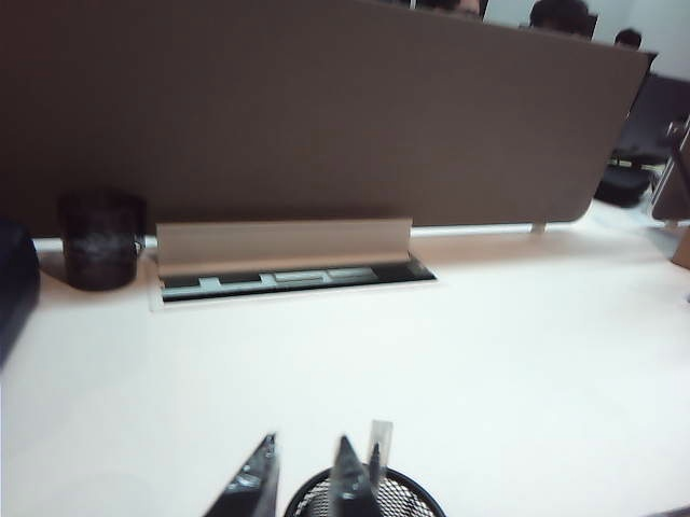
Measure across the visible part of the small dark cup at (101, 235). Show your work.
Real size ≈ 11.7 cm
Edge pixels: (101, 189), (101, 291)
Size in pixels = 291 - 189 = 102 px
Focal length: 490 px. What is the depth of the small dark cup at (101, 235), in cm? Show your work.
Depth = focal length * real size / size in pixels = 490 * 11.7 / 102 = 56.2 cm
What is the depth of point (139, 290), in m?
0.574
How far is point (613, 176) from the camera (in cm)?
127.2
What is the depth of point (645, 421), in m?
0.509
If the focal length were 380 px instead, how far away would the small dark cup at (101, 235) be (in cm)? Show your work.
Depth = focal length * real size / size in pixels = 380 * 11.7 / 102 = 43.6 cm
